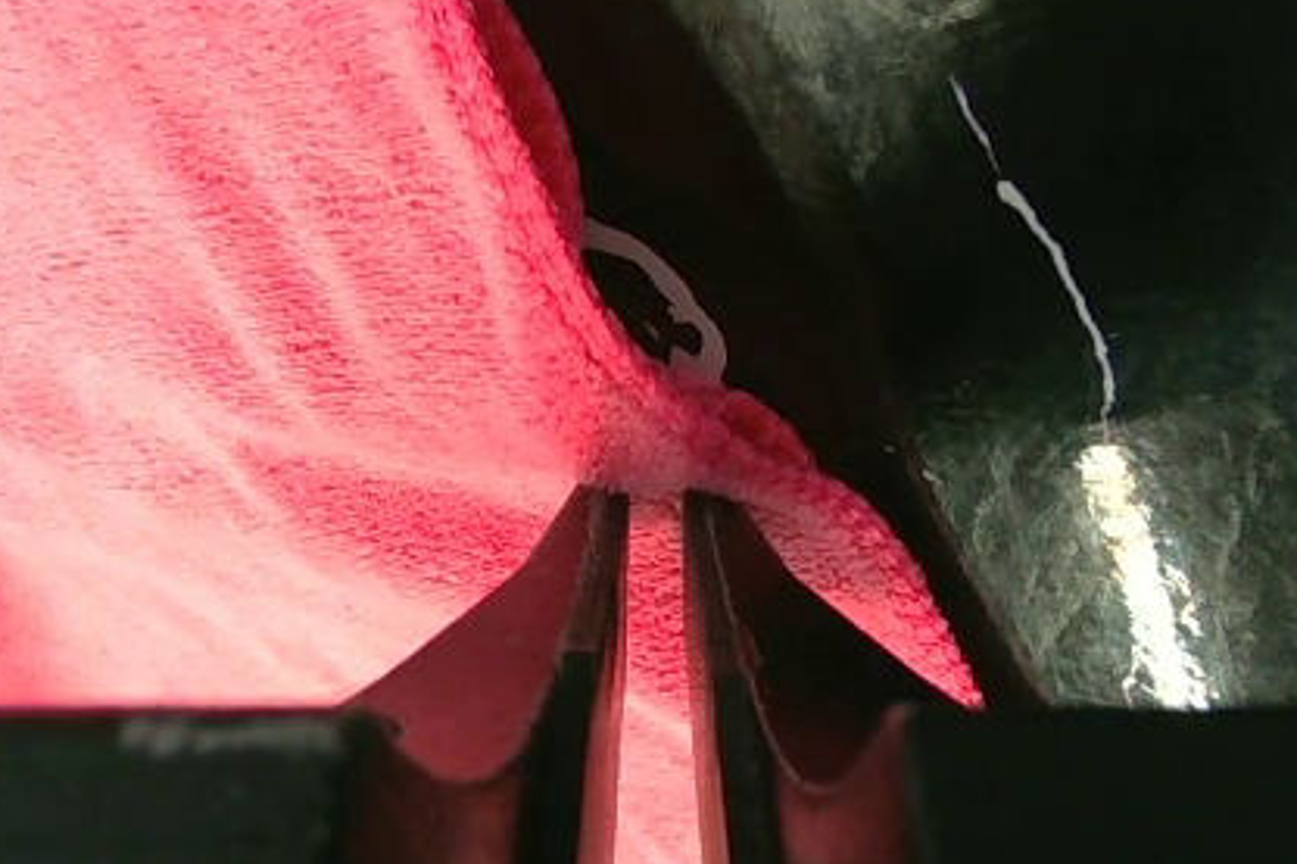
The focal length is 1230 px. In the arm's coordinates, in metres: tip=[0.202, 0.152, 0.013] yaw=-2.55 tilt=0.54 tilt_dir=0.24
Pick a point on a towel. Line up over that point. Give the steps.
Towel: at (116, 176)
Where the gripper would land: (652, 503)
Gap right in the picture ≈ -0.075 m
Gap up in the picture ≈ 0.028 m
Picture right, in the arm's axes = (cos(yaw), sin(yaw)) = (cos(-2.55), sin(-2.55)) = (-0.830, -0.558)
Picture up, in the arm's axes = (-sin(yaw), cos(yaw)) = (0.558, -0.830)
Move = gap right · picture right + gap up · picture up = -0.075 · (-0.830, -0.558) + 0.028 · (0.558, -0.830) = (0.078, 0.019) m
New position = tip + move = (0.202, 0.152) + (0.078, 0.019) = (0.280, 0.171) m
Distance to move = √(0.078² + 0.019²) = 0.080 m
Lined up to begin with (within 0.02 m)? 0.080 ≥ 0.02, so no
